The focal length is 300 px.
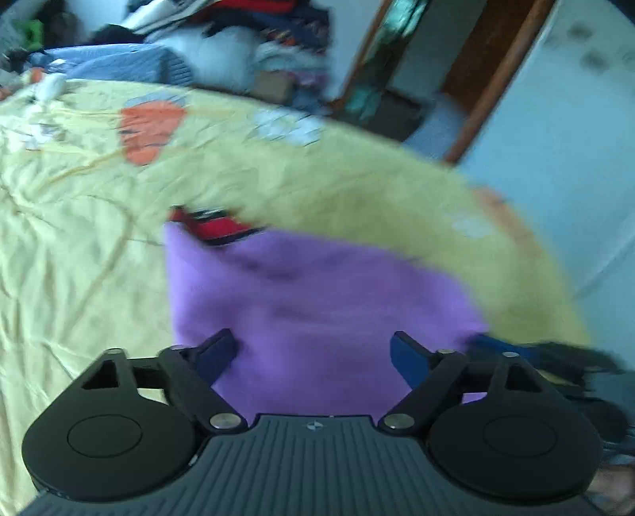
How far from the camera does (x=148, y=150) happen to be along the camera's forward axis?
0.840 feet

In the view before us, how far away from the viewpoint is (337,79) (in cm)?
184.6

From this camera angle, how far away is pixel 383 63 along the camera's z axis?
3.11m

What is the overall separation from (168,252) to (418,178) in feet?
1.13

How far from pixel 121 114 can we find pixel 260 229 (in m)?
0.27

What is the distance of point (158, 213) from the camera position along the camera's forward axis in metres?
0.21

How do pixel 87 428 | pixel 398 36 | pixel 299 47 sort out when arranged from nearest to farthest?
pixel 87 428, pixel 299 47, pixel 398 36

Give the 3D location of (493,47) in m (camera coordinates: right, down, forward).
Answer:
(1.258, -1.521, 1.327)

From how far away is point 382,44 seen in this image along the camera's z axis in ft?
9.97

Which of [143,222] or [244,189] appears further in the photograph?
[244,189]

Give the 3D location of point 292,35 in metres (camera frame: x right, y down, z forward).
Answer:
(-0.112, -1.265, 1.256)

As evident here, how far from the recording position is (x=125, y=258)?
0.595 ft

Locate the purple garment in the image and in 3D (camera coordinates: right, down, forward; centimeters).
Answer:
(318, 302), at (0.3, 2.5, 20.0)

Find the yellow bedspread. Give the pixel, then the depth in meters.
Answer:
[79, 246], 0.170 meters

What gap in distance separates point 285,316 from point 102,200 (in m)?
0.18

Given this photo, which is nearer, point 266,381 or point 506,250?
point 266,381

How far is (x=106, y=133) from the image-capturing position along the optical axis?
25.1 centimetres

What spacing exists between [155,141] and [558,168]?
41.77 inches

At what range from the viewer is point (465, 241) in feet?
1.10
